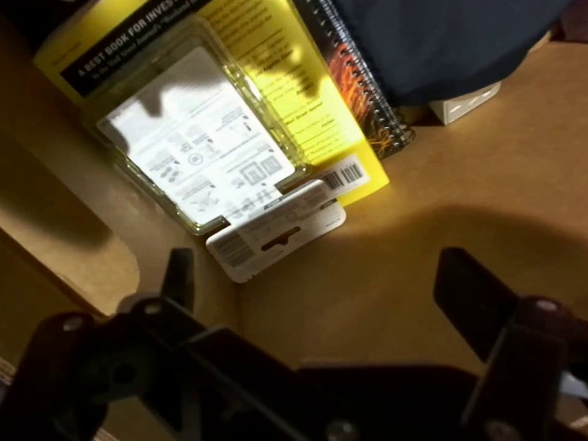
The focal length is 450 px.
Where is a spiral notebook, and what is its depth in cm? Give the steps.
Location: (357, 79)
Edges: (335, 82), (365, 63)
Size in pixels = √((365 - 335)² + (82 - 63)²) = 36 px
True size ≈ 2.4 cm
Depth = focal length × true size / size in pixels = 450 × 2.4 / 36 = 30.0 cm
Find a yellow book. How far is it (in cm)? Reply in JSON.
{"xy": [280, 67], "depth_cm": 27.6}
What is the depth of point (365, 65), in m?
0.296
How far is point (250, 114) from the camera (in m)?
0.283
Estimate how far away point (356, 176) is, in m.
0.310
